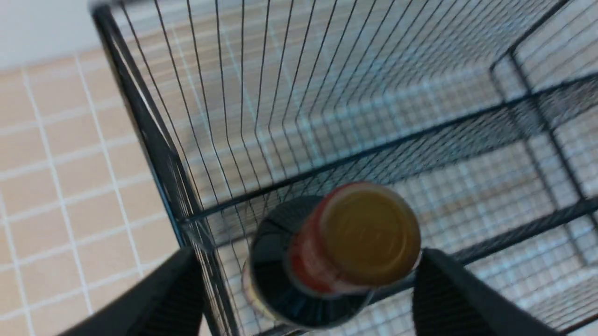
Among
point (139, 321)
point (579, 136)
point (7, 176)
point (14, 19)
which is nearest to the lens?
point (139, 321)

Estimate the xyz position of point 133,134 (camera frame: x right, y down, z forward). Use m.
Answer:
(-0.164, -0.038, 0.416)

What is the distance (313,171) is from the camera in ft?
0.729

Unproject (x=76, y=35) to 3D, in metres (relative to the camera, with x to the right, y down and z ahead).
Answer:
(-0.212, -0.130, 0.401)

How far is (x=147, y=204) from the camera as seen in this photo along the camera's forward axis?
40.2 cm

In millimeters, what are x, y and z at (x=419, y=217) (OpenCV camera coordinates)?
(123, 46, 436)

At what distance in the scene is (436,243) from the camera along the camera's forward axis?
43.2cm

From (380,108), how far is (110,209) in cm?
29.2

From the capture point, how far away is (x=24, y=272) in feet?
1.230

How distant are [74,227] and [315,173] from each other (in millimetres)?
276

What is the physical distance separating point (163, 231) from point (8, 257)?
13.5 cm

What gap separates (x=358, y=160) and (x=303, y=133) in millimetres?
215

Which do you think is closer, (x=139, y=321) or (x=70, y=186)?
(x=139, y=321)

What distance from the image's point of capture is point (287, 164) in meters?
0.430

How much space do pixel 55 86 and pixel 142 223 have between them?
0.163m

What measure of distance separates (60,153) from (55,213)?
5.7 centimetres

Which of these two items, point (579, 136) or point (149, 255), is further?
point (579, 136)

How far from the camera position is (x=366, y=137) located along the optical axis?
0.448 meters

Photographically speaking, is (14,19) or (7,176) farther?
(7,176)

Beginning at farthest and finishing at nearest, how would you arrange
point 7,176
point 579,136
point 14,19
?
point 579,136 > point 7,176 > point 14,19

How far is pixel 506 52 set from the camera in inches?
19.22

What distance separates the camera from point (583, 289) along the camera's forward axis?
0.439 m

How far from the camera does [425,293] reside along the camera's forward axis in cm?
10.9
